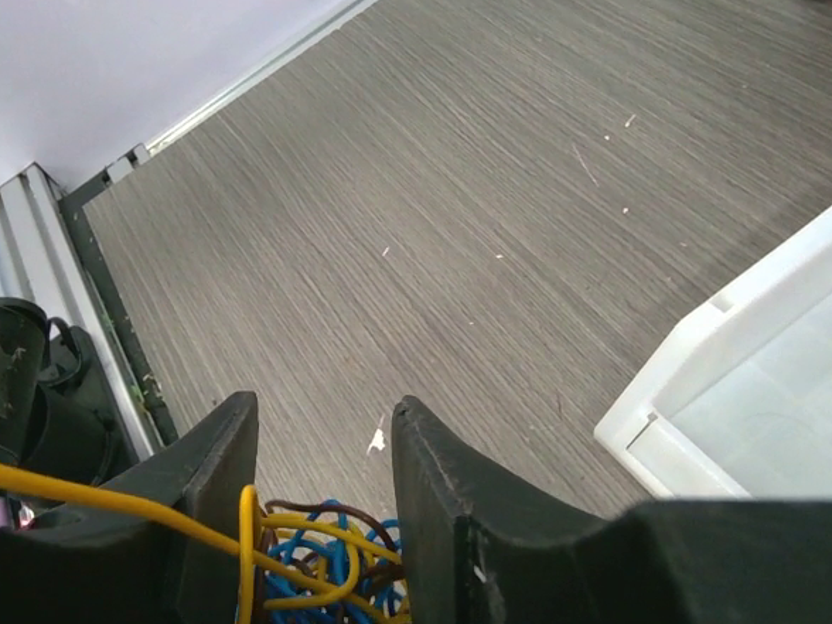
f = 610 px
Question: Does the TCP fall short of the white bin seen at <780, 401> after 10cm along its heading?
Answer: no

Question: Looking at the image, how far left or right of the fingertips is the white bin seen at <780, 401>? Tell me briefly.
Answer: About 20.3cm to the right, I think.

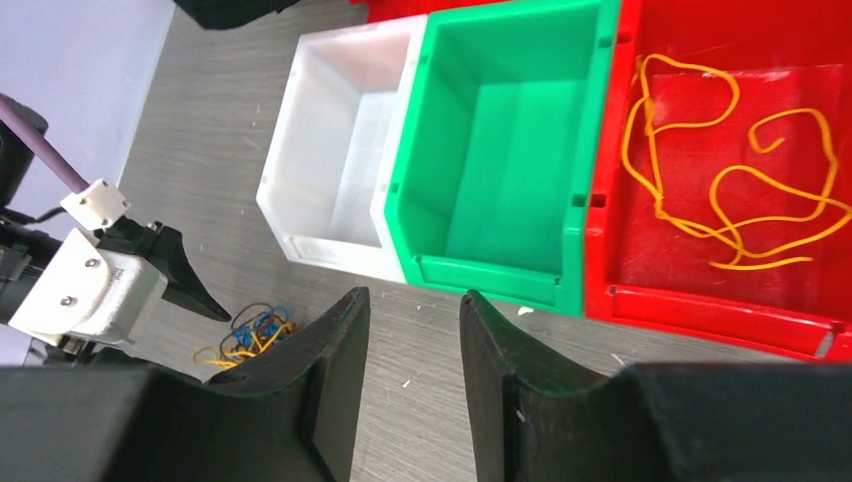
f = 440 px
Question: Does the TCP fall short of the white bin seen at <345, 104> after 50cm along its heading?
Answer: no

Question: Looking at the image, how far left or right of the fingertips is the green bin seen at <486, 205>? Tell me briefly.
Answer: About 5.3cm to the right, I think.

